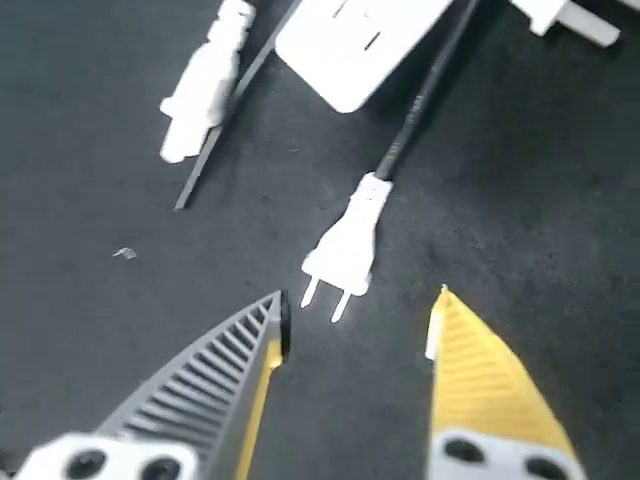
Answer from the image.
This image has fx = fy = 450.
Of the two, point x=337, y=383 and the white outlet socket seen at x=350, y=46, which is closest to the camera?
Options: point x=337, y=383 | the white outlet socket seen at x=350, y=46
the white outlet socket seen at x=350, y=46
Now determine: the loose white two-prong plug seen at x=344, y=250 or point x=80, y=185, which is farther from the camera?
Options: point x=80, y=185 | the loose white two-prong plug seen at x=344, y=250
point x=80, y=185
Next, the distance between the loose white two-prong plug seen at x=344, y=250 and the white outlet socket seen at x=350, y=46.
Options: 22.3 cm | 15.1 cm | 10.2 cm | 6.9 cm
6.9 cm
